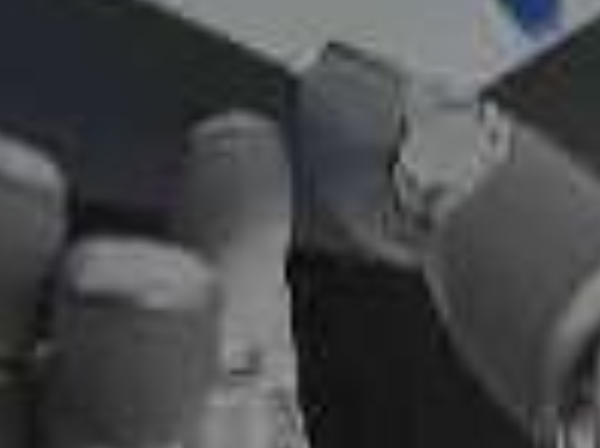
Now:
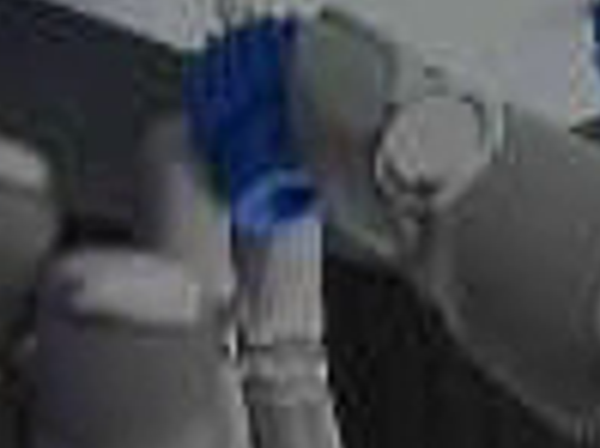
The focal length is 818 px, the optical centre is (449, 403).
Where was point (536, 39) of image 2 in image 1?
out of view
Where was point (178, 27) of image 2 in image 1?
out of view
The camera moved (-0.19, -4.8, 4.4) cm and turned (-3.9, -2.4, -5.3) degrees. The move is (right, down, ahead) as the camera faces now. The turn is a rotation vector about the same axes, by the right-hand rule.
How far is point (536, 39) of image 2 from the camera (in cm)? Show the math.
Match in image 1: out of view, so can't triangulate
Estimated depth ~ 19.9 cm
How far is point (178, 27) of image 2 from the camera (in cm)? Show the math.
Match in image 1: out of view, so can't triangulate
Estimated depth ~ 15.8 cm
